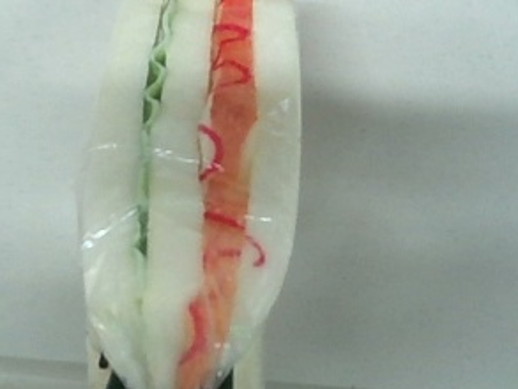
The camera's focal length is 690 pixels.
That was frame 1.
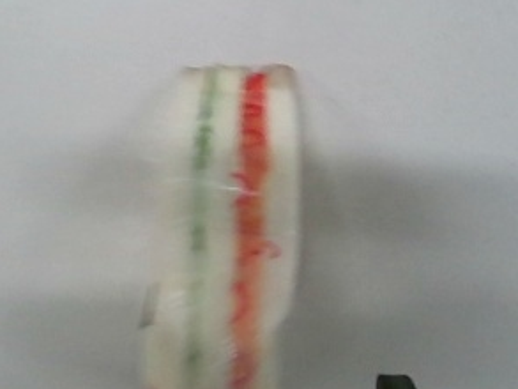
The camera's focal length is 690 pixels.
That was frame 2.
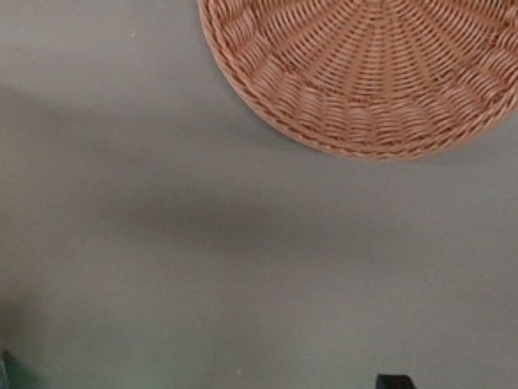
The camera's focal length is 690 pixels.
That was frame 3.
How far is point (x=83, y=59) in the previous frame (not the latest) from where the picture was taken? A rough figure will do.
29 centimeters

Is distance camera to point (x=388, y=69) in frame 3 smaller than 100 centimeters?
Yes

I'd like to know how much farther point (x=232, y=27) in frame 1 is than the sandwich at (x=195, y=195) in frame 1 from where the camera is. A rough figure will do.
2 centimeters

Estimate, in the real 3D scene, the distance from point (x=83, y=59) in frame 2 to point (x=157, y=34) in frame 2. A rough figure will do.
3 centimeters

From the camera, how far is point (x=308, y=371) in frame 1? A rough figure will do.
29 centimeters

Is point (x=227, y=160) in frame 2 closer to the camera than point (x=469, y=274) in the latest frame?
Yes

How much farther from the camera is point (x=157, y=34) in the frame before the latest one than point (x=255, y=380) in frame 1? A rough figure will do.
12 centimeters

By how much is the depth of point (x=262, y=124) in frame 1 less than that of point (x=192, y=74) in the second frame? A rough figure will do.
14 centimeters

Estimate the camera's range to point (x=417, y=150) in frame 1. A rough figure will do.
26 centimeters

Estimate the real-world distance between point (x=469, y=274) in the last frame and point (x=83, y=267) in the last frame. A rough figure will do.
38 centimeters

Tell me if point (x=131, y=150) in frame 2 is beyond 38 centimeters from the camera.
No

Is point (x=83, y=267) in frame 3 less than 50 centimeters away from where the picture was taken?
No

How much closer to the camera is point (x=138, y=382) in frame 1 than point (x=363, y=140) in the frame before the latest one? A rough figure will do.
17 centimeters

